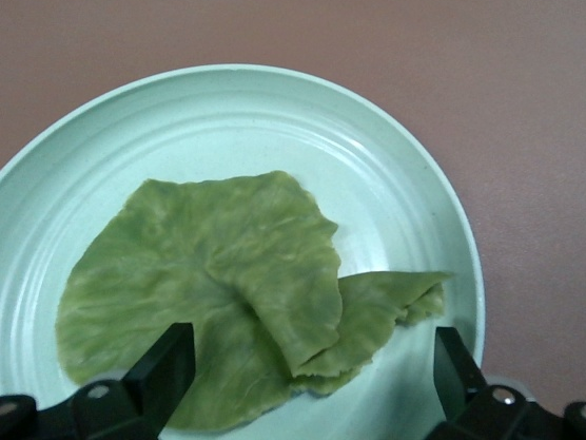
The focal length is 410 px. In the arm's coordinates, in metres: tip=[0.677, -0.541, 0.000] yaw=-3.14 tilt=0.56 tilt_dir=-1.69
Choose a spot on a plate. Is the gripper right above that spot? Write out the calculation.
Plate: pixel (207, 122)
Going straight down, the gripper lands at: (314, 345)
Gap right in the image: about -0.053 m
Gap up in the image: about 0.101 m
Image right, in the arm's axes = (cos(yaw), sin(yaw)) = (cos(-3.14), sin(-3.14)) = (-1.000, -0.002)
Image up, in the arm's axes = (-sin(yaw), cos(yaw)) = (0.002, -1.000)
Move = gap right * image right + gap up * image up = -0.053 * (-1.000, -0.002) + 0.101 * (0.002, -1.000) = (0.053, -0.101) m
Goal = tip + move = (0.677, -0.541) + (0.053, -0.101) = (0.730, -0.642) m
Length of the move = sqrt(0.053^2 + (-0.101)^2) = 0.114 m
Lined up (within 0.02 m)? 0.114 >= 0.02, so no
